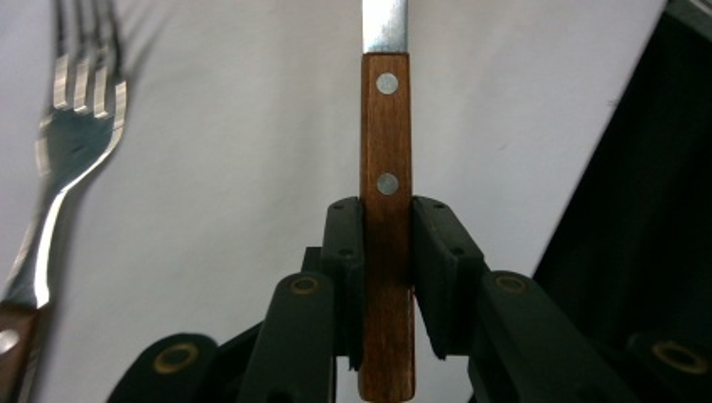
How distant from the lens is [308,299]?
0.063 metres

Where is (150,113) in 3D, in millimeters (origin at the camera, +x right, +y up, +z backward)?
(-74, 32, -130)

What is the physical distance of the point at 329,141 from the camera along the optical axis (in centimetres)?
14.0

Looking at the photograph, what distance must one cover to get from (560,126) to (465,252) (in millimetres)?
117

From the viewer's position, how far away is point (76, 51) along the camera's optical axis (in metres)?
0.127

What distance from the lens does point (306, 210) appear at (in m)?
0.137

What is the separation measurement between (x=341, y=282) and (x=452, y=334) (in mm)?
24

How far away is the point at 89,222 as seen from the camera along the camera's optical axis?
4.91 inches

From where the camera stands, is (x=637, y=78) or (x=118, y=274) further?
(x=637, y=78)

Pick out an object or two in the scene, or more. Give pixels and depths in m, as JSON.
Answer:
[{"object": "fork", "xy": [73, 126], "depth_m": 0.125}, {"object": "knife", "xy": [387, 168], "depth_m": 0.087}]

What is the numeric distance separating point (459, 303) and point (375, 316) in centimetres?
2.5

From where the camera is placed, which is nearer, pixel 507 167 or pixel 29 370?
pixel 29 370

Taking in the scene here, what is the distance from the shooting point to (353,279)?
2.68 inches

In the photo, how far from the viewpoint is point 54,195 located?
0.403 ft

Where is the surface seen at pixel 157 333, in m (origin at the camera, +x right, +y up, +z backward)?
(-0.069, -0.046, -0.126)

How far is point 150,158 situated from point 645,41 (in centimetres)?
21.8

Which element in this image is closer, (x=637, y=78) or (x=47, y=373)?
(x=47, y=373)

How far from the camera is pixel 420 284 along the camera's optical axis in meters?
0.084
